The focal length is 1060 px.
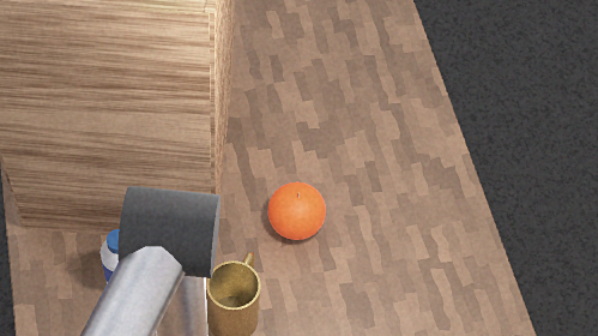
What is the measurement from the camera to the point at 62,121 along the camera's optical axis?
4.100 feet

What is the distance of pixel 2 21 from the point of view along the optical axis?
1.099m

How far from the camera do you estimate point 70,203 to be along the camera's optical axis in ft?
4.627

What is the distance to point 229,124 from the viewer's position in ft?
5.238

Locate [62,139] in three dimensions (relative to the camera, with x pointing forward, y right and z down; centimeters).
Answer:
(128.2, -28.9, -3.4)

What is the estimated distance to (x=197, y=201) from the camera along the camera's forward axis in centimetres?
83.8

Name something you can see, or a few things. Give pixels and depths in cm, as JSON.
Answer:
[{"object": "mug", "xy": [234, 292], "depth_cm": 142.7}]

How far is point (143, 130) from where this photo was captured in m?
1.256

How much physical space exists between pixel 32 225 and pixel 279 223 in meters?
0.347

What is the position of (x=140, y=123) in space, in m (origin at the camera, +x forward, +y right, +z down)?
(1.244, -0.187, -0.053)

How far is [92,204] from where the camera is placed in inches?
55.51

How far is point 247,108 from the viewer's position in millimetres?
1614
